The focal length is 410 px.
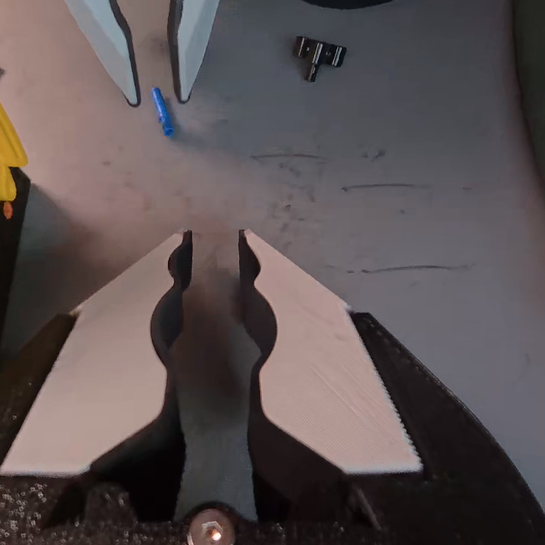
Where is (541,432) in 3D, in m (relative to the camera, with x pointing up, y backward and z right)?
(-0.057, -0.156, 0.093)

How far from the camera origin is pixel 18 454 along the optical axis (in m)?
0.060

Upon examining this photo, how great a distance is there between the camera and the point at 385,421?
7.4 centimetres

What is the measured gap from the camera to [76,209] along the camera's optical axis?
162 millimetres

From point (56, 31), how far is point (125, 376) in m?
0.194

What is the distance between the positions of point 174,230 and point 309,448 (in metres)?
0.117

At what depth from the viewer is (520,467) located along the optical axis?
0.152 m

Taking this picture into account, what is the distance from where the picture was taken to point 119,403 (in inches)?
2.77

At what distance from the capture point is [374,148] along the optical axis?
18.6cm

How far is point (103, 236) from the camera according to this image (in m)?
0.160

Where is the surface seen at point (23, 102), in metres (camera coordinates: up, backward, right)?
(0.078, -0.174, -0.115)

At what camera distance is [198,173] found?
6.82 inches

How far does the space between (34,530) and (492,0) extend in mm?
277

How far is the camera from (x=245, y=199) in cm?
17.2

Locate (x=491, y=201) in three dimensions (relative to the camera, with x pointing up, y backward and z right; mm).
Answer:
(30, -184, 90)
